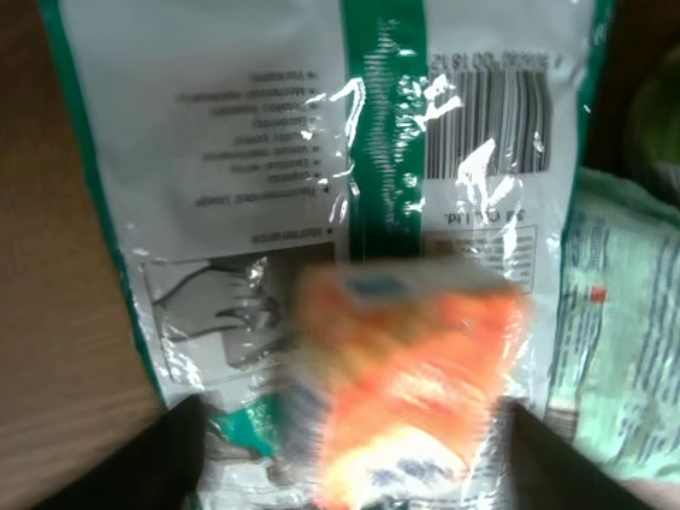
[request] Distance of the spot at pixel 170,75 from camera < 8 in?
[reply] yes
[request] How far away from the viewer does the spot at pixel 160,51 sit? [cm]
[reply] Estimated at 10.5 cm.
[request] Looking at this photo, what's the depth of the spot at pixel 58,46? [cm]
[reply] Depth: 10.2 cm.
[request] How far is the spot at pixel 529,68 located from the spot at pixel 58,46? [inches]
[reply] About 4.5 in, straight-line.
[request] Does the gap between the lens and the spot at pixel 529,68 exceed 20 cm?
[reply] no
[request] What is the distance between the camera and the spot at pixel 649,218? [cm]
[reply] Approximately 13.0 cm.
